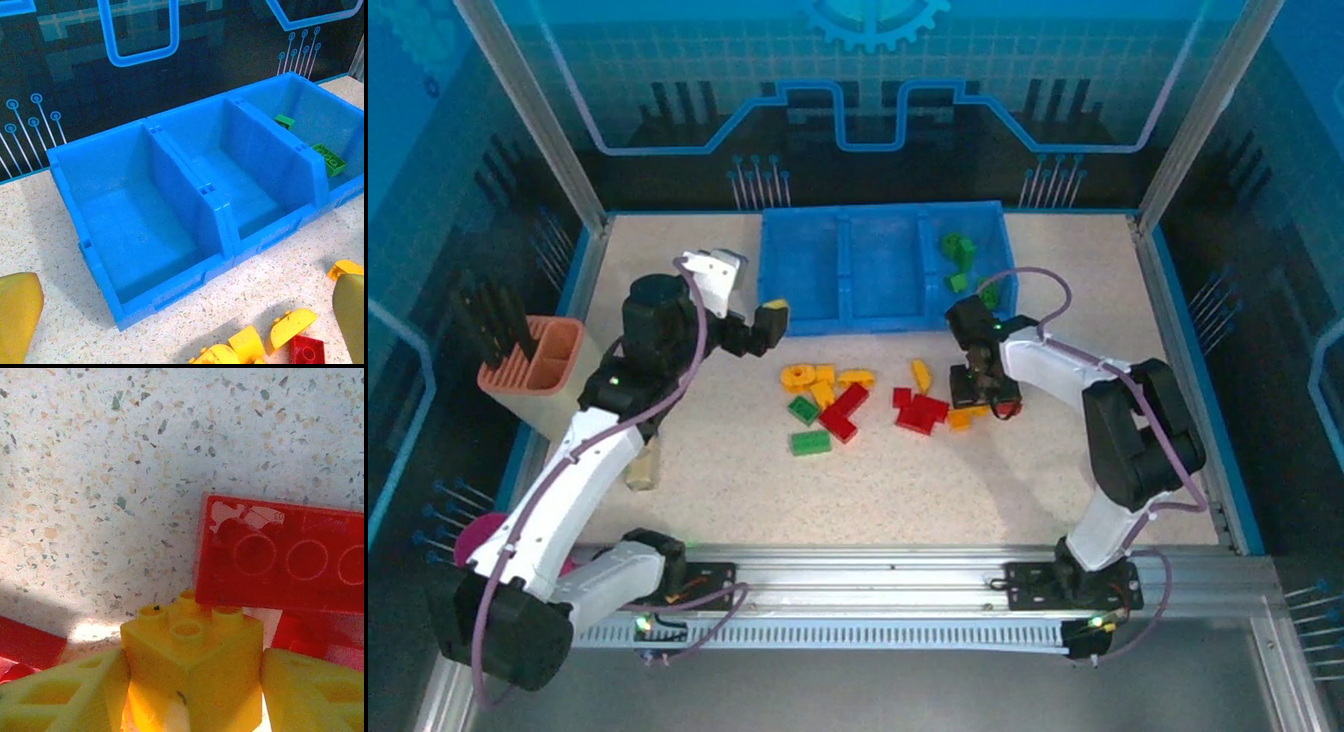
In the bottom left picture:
Is the red brick at (310, 557) leftward or rightward of the gripper?
right

From where this photo was taken, how far away is the red brick at (310, 557)?
8.8 cm

What movement along the gripper's own three axes takes its tips to the yellow square brick at (192, 660)?
left: 0.1 cm / up: 1.3 cm / back: 1.2 cm

What vertical jog, in the gripper's own frame, puts the fingertips in line with the red brick at (310, 557)?
up: 3.2 cm

